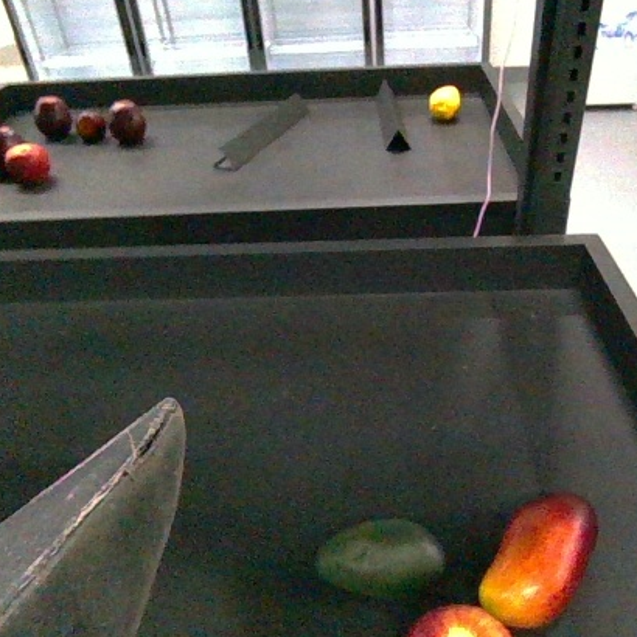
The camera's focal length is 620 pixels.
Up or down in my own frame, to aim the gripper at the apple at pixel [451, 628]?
down
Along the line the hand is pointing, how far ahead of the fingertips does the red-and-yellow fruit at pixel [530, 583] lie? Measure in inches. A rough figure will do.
about 8 inches
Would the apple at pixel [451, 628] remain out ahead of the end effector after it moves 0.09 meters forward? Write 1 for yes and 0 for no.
1
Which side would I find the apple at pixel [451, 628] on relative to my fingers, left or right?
right
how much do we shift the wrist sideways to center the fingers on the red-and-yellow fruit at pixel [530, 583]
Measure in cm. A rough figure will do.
10 centimeters right
